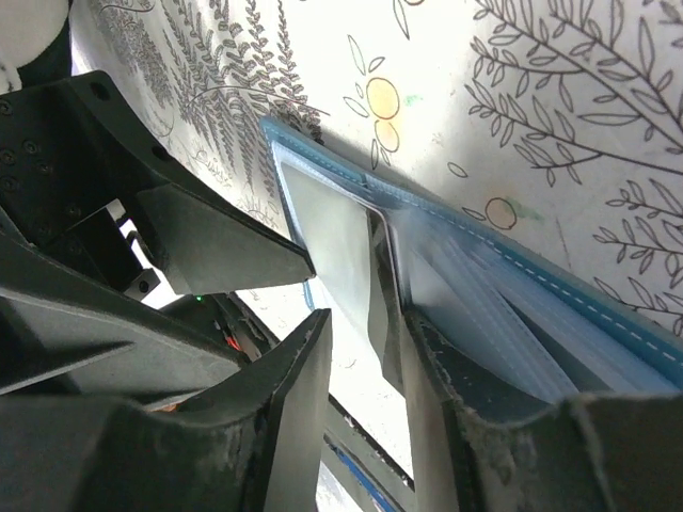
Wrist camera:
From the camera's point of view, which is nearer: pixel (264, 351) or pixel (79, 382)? Pixel (79, 382) is closest.
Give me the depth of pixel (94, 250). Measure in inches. Roughly 7.9 inches from the viewpoint.
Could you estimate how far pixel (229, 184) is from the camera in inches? About 10.2 inches from the camera.
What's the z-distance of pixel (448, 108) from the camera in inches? 4.0 inches from the camera.
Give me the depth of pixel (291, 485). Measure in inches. Looks like 3.1 inches.
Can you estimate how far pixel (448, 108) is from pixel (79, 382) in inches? Roughly 5.7 inches.
